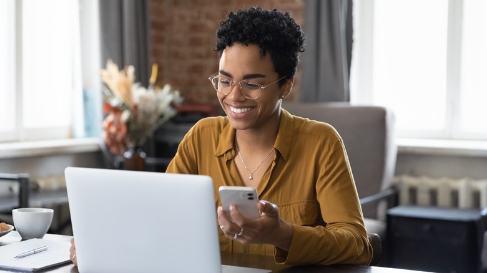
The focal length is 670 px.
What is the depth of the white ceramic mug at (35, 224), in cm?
189.9
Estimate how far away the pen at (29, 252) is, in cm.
172.4
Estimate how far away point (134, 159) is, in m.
4.08
